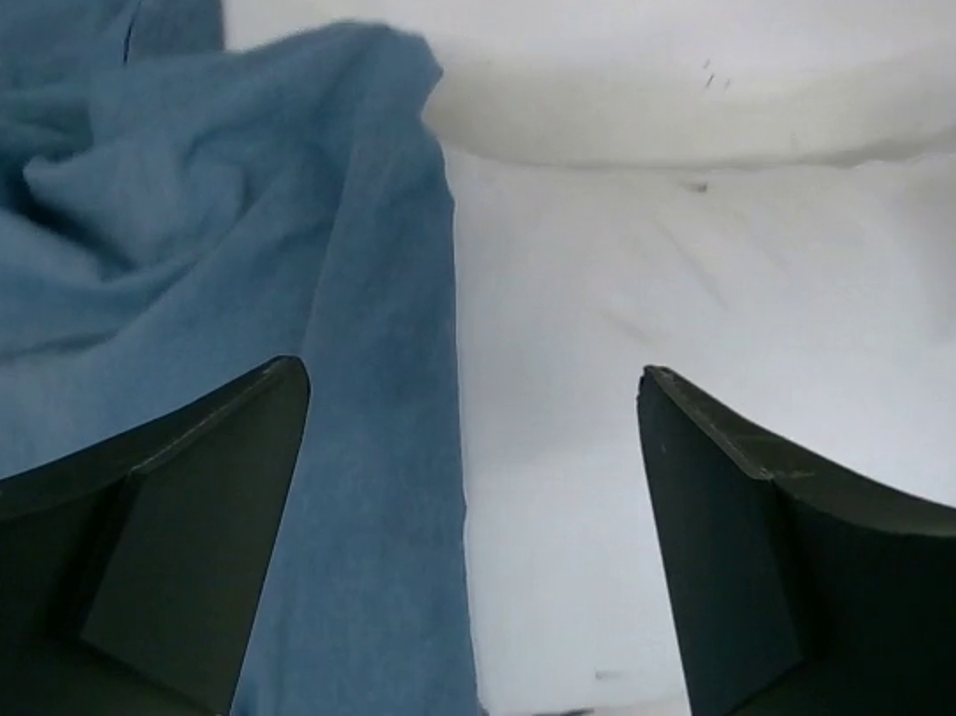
Ignoring sideways offset, the pillow at (727, 312) is ahead of the fingertips along the gripper's pointing direction by 12 centimetres.
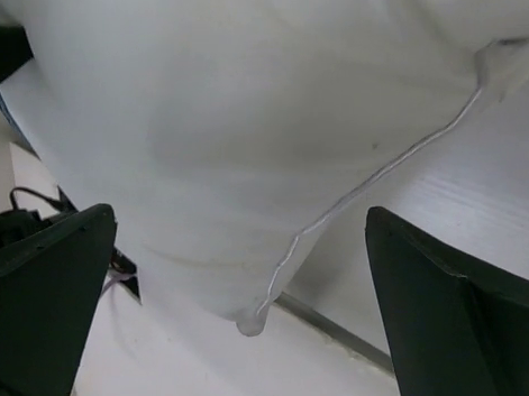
Ignoring sideways offset, the pillow at (224, 60) is ahead of the fingertips along the gripper's pointing direction by 6 centimetres.
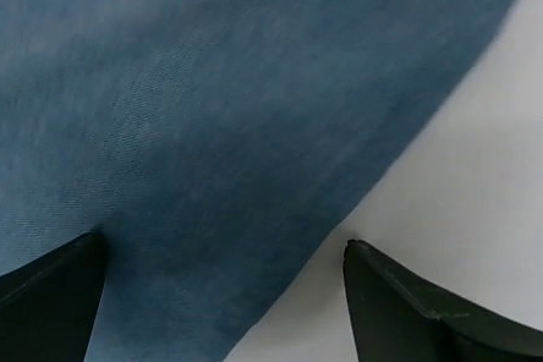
Ignoring sideways offset, the pillowcase at (155, 80) is ahead of the fingertips along the gripper's pointing direction by 3 centimetres.
